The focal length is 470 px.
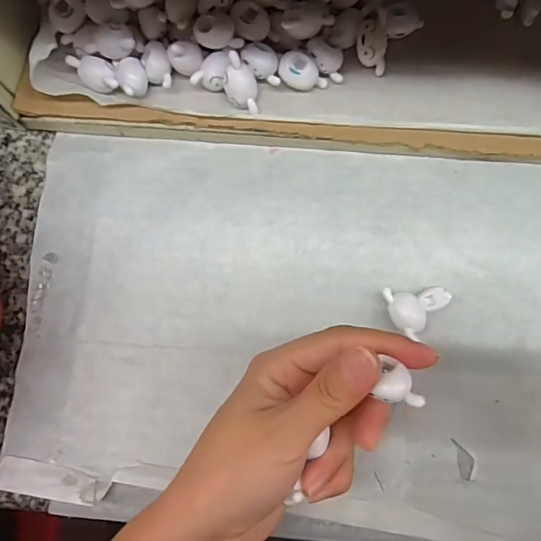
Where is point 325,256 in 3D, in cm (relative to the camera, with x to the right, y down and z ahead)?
(3.2, -0.8, 27.5)

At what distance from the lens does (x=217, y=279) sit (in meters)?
0.276

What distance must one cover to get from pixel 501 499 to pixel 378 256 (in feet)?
0.473

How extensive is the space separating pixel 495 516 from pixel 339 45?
0.898 feet

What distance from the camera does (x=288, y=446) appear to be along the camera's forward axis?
0.183m

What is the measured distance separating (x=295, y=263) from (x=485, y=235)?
0.365 ft

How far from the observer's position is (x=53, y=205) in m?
0.291

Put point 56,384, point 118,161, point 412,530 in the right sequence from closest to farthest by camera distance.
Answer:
1. point 412,530
2. point 56,384
3. point 118,161

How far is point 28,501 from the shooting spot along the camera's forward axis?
25.9 centimetres

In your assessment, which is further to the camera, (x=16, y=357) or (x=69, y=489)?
(x=16, y=357)

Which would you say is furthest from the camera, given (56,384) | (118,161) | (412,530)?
(118,161)

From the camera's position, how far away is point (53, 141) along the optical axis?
305 millimetres

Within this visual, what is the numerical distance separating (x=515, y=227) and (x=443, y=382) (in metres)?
0.099

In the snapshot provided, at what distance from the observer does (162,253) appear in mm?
282

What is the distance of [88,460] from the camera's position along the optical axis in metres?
0.258

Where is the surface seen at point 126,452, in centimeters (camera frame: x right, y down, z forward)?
(-8.0, 10.1, 25.9)

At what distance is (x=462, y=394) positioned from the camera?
25.2 cm

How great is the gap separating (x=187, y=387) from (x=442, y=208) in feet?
0.591

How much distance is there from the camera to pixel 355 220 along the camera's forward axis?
27.9cm

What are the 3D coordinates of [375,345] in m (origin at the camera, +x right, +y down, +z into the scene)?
(0.043, 0.030, 0.188)

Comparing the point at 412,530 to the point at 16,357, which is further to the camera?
the point at 16,357

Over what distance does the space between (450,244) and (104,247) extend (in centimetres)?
20.4

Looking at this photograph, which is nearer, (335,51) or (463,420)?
(463,420)
